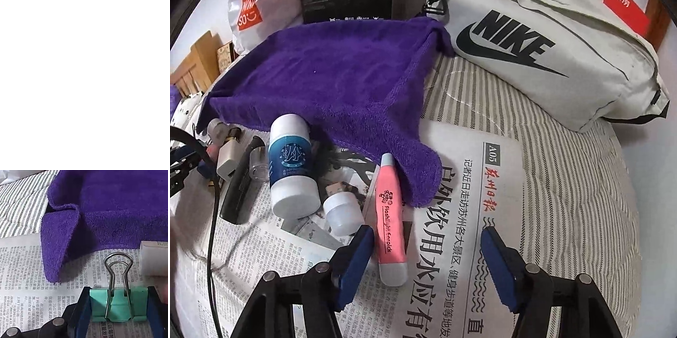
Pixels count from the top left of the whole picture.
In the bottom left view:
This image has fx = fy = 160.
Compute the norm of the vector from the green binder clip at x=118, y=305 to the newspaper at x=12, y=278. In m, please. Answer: Roughly 0.109 m in a straight line.
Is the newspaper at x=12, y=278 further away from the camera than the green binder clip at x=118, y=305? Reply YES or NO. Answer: YES.
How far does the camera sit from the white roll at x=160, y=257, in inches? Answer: About 4.3 in from the camera.
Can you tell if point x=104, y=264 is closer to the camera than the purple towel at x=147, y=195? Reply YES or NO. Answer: YES.
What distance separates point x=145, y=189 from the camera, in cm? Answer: Around 19.6 cm.
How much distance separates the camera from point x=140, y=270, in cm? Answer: About 11.9 cm.
